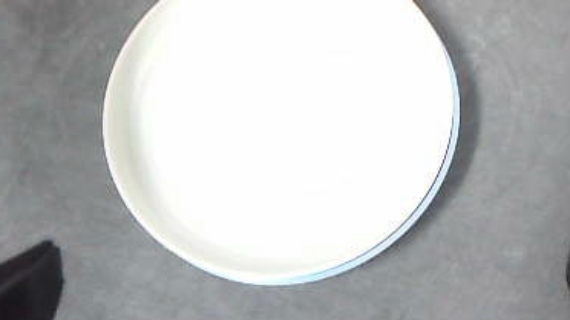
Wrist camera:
How far does the TCP still need to travel forward to reach the level of the white plate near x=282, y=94? Give it in cm.
About 29.6 cm
What's the horizontal offset of the white plate from the tool tip in this view? Give it in cm.
2.0 cm left
